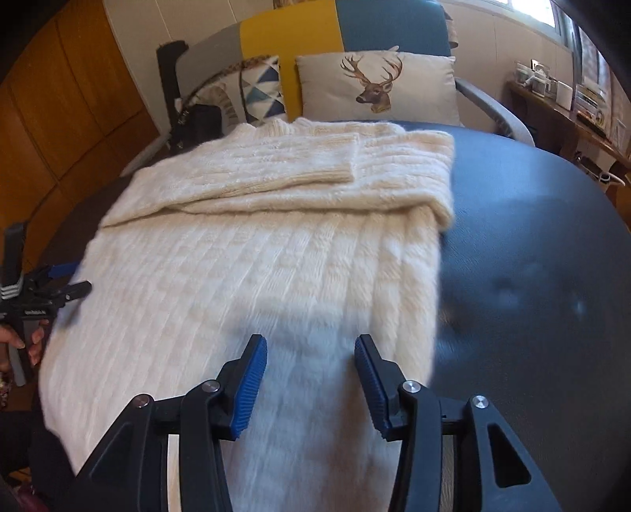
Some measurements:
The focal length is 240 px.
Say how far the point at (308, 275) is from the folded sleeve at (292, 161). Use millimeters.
125 mm.
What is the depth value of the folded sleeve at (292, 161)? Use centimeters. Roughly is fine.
21 cm.
